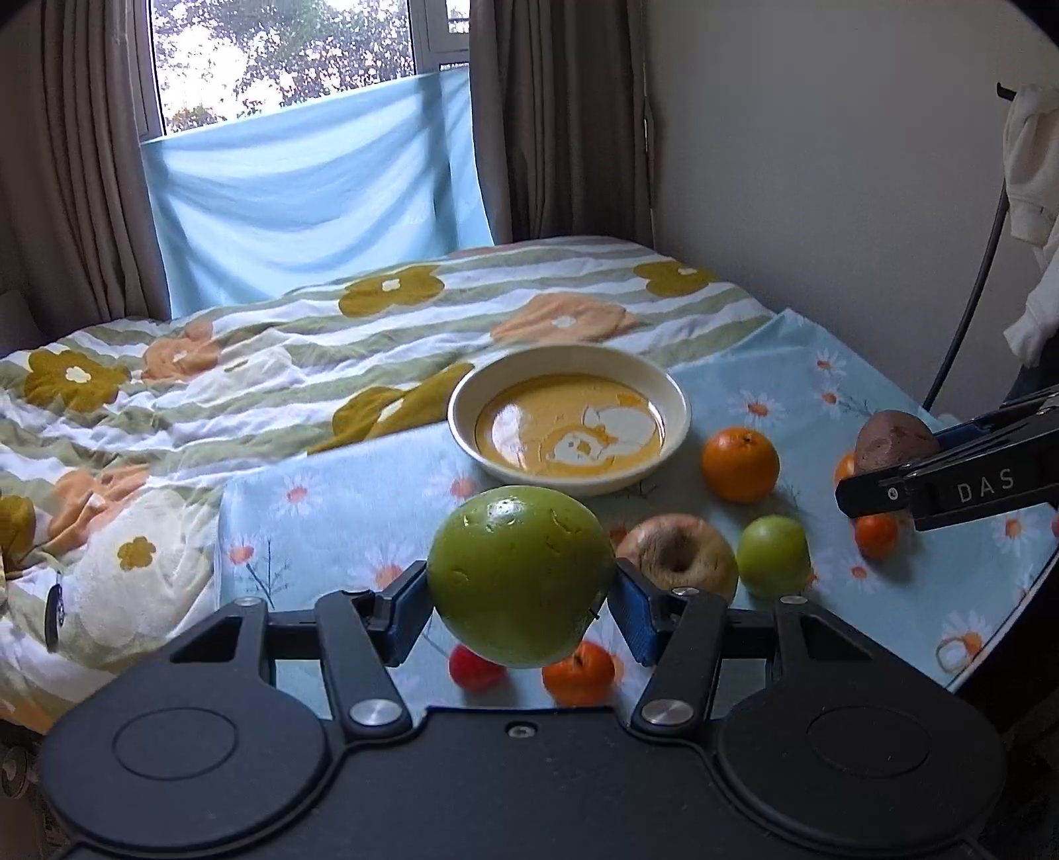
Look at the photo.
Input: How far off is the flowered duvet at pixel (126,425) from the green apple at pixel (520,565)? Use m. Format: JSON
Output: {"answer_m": 1.102}
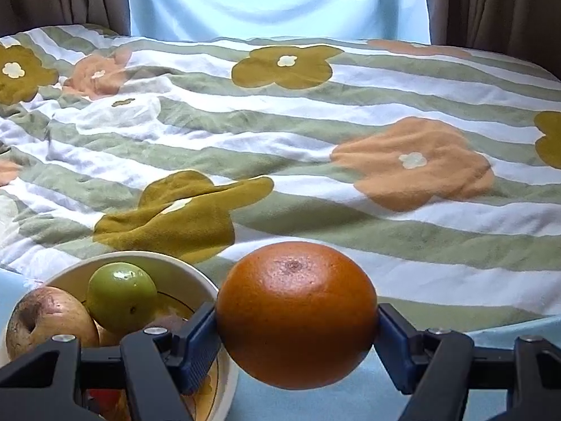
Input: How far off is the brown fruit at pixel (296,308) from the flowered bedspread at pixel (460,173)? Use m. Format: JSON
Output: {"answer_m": 0.639}
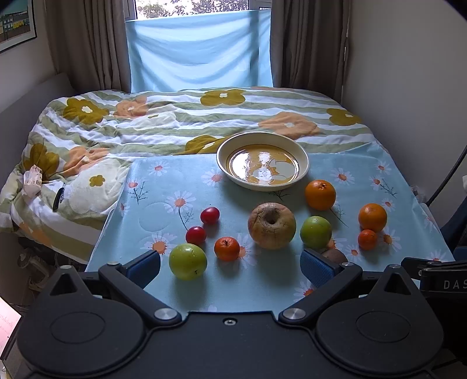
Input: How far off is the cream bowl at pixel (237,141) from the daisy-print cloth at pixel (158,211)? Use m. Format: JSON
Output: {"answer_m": 0.251}
